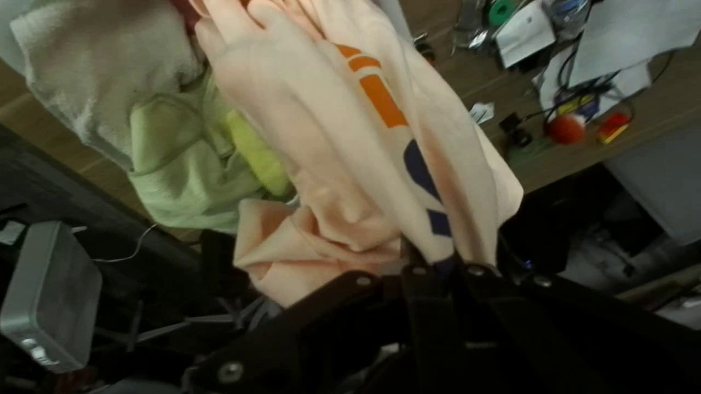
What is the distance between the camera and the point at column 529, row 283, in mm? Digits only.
121
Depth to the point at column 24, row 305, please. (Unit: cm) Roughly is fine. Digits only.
150
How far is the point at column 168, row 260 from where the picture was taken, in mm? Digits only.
2196
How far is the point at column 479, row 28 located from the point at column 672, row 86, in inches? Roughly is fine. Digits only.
25
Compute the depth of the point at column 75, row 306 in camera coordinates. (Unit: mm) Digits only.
1820
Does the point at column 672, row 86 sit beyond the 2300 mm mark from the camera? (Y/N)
N.
